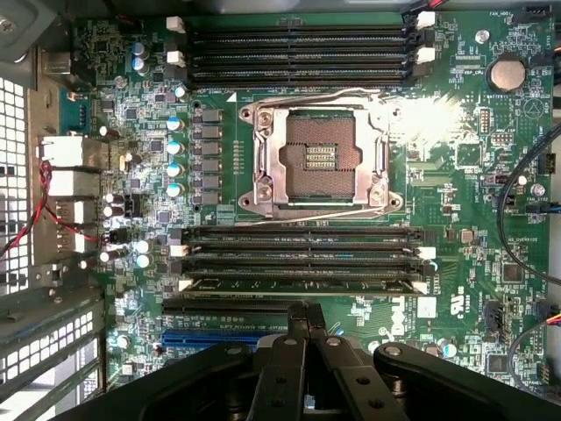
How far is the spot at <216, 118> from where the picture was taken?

0.212 metres

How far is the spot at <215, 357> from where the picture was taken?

0.098 metres

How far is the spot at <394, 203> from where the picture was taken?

0.215 metres

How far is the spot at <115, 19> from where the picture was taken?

0.220 metres

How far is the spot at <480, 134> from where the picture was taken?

0.211 metres

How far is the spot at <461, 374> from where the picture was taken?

0.087 metres

